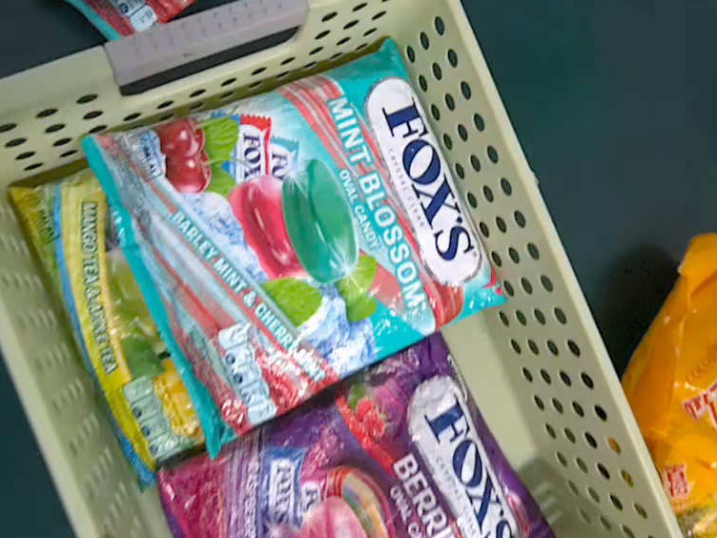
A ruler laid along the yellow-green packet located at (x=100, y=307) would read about 12.0 cm.
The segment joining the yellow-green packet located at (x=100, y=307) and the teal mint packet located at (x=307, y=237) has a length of 9.0 cm.
